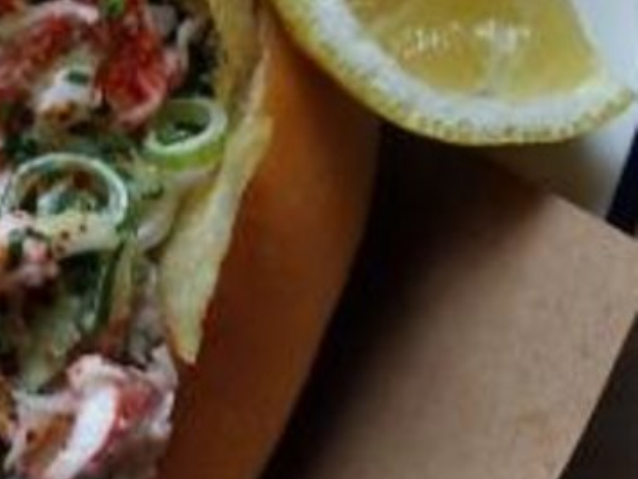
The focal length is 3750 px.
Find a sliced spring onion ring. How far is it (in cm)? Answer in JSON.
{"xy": [70, 172], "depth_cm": 51.0}
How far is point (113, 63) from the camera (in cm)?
51.5
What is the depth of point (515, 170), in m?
0.543
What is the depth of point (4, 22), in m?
0.514
